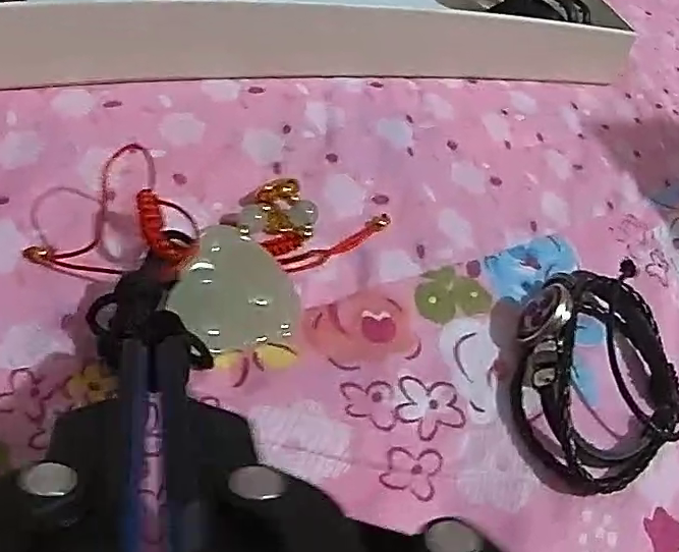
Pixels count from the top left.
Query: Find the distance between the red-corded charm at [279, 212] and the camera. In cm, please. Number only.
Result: 17.7
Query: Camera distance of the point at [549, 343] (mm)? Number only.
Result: 164
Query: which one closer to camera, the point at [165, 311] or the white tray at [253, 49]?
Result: point at [165, 311]
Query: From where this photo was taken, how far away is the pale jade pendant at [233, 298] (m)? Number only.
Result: 0.144
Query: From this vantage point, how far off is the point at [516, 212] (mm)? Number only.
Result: 213
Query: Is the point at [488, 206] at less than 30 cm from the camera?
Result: Yep
